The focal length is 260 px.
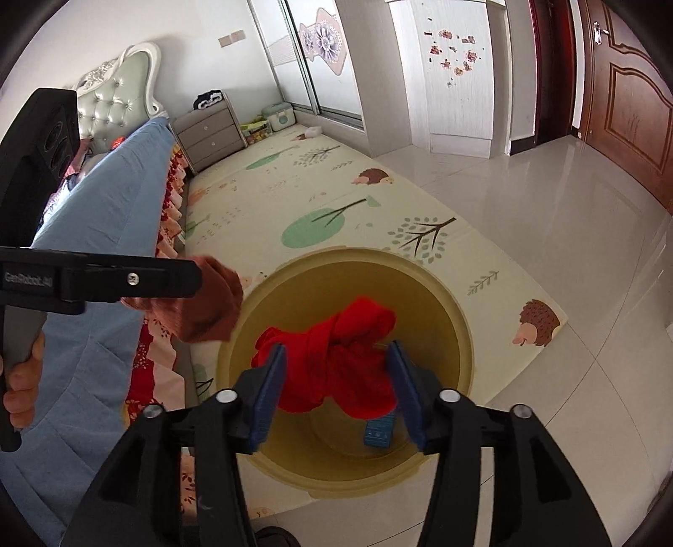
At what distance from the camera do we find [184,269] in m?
0.108

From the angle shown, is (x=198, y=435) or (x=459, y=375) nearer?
(x=198, y=435)

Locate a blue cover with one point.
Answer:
(112, 217)

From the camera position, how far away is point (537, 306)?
0.476 m

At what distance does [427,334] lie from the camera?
330mm

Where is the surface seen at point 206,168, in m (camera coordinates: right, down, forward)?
(-0.893, -0.790, 1.504)

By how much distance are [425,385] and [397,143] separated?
120.3 centimetres

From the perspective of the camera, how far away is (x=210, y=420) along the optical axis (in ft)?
0.212

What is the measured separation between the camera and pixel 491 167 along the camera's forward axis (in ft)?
2.811

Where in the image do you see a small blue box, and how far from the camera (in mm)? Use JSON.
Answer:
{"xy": [380, 431], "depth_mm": 376}

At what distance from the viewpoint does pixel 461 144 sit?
2.947 ft

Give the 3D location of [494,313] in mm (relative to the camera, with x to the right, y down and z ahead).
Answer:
(359, 68, 501)

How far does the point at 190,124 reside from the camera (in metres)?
1.249

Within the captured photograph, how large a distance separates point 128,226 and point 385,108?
104.2 cm

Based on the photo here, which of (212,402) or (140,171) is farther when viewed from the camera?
(140,171)

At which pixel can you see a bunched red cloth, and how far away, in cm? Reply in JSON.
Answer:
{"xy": [336, 366], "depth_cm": 12.6}

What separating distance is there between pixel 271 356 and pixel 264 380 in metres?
0.016

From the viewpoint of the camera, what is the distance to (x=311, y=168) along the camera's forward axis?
1073mm

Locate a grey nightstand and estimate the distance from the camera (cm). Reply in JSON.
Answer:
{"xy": [210, 134], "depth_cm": 136.1}

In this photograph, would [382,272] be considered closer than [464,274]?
Yes

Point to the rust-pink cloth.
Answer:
(210,303)

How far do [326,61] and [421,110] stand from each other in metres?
0.526
